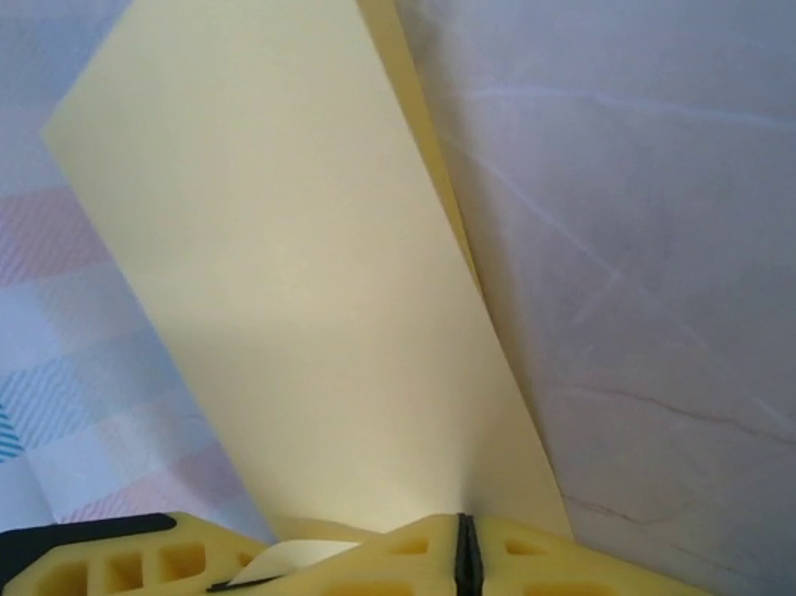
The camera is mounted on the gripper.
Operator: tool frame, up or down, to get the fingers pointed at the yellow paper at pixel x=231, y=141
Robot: Up
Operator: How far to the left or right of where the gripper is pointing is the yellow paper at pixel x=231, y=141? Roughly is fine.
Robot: Left 4 centimeters
